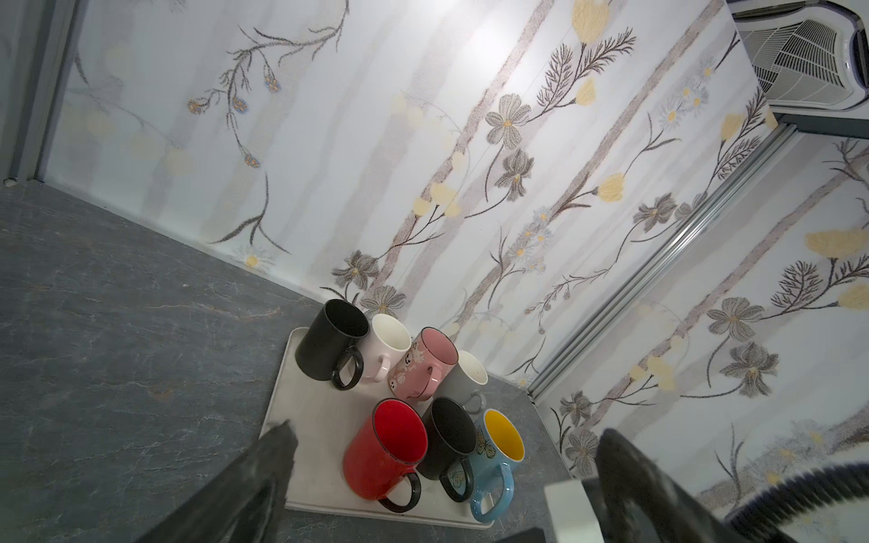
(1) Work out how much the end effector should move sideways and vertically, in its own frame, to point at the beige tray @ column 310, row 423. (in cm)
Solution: Left 18.4 centimeters, then down 28.5 centimeters
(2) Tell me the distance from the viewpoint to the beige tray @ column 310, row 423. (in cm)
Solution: Approximately 42.4 centimeters
